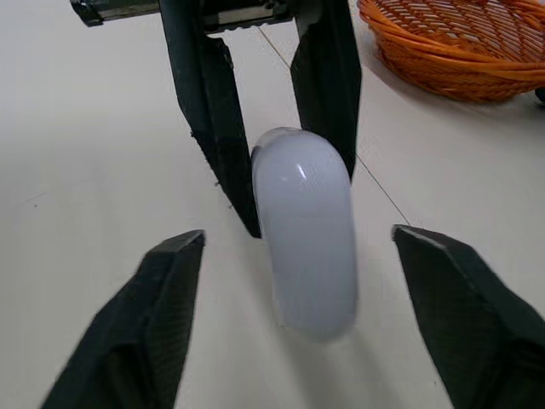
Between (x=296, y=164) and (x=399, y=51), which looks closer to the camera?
(x=296, y=164)

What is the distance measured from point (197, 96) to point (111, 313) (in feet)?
0.195

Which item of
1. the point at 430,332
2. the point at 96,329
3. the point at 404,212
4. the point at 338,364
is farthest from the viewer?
the point at 404,212

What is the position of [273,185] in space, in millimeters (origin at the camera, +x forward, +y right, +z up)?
(81, 0, 5)

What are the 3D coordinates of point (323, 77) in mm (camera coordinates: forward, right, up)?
(105, 15, 40)

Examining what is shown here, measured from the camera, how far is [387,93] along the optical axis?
40.8 cm

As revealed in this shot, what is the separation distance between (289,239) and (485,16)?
0.613 m

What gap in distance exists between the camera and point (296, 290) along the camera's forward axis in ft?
0.272

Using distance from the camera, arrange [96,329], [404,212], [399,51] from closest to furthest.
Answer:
[96,329] < [404,212] < [399,51]

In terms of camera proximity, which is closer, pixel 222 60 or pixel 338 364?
pixel 222 60

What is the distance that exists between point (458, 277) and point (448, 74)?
0.385 meters

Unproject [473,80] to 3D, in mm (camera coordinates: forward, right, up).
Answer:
(371, 224, 141)

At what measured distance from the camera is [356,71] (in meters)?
0.098

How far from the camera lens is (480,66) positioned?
1.118 feet

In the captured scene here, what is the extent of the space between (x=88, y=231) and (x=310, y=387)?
0.589 feet

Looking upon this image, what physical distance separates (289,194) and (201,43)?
50mm

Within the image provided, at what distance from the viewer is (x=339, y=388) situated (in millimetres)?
188

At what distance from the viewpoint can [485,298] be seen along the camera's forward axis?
0.208ft

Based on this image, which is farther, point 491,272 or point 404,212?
point 404,212

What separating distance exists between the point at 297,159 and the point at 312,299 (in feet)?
0.114

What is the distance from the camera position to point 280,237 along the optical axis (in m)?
0.082

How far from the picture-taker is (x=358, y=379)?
0.629 ft

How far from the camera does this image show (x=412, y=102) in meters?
0.403
